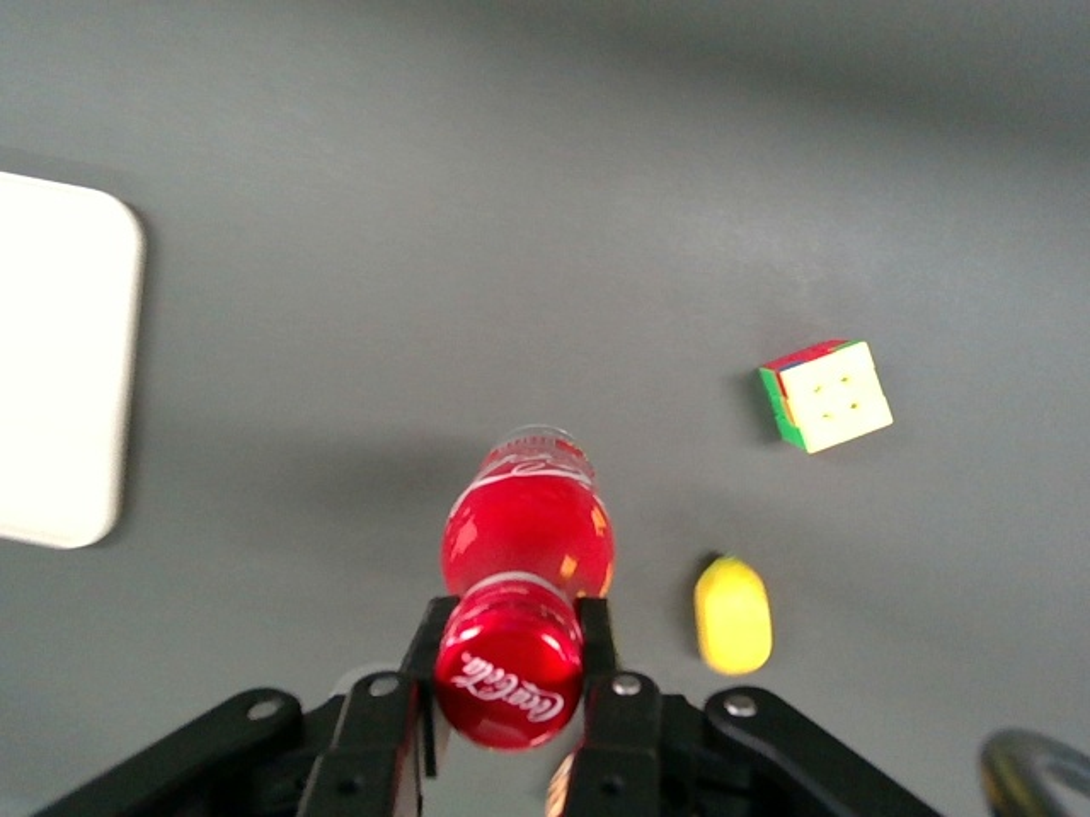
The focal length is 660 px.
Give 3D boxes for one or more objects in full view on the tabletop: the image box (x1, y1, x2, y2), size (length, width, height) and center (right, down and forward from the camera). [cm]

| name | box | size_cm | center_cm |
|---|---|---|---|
| Rubik's cube | [760, 339, 892, 453] | [6.0, 5.7, 4.1] | [16.5, -1.0, 39.5] |
| yellow plastic capsule | [695, 557, 773, 676] | [6.6, 4.2, 4.8] | [11.4, 12.6, 41.1] |

